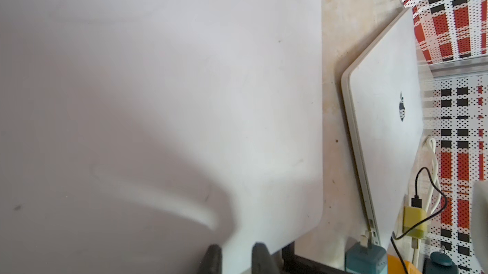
How much reach is still needed along the approach axis to get level with the white laptop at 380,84?
18.4 cm
Would the gripper have to move left or right to meet the teal charger at 366,261?
right
Tell me whether the white laptop is left or right of the end effector.
right
